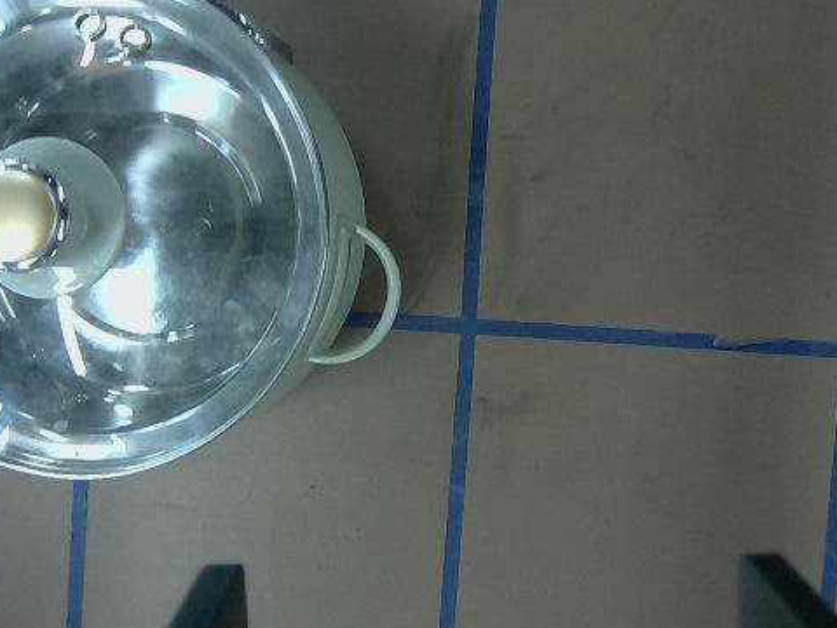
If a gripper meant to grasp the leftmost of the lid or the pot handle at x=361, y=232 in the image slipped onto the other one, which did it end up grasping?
the pot handle
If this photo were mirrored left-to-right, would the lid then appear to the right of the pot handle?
yes
